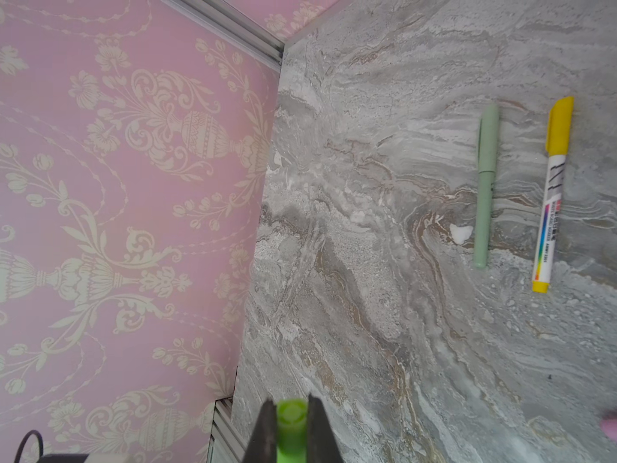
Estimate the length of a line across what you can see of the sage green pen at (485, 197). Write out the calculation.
Physical size ≈ 13.8 cm
Edges: (482, 268), (489, 105)
Apparent size = √((489 − 482)² + (268 − 105)²) = 163 px
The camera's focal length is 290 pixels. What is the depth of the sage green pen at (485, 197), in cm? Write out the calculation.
Distance = focal length × physical size ÷ apparent size = 290 × 13.8 ÷ 163 = 24.6 cm
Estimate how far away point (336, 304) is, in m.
0.40
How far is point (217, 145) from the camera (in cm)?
58.5
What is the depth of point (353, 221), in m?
0.39
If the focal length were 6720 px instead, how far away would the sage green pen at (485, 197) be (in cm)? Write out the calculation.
Distance = focal length × physical size ÷ apparent size = 6720 × 13.8 ÷ 163 = 568.9 cm
